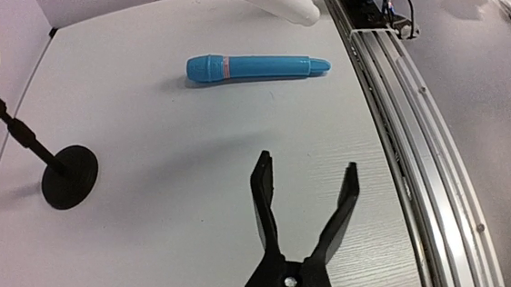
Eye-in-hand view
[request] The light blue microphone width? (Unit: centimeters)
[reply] 4.1
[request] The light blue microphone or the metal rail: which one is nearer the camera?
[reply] metal rail
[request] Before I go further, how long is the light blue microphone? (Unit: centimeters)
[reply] 23.8
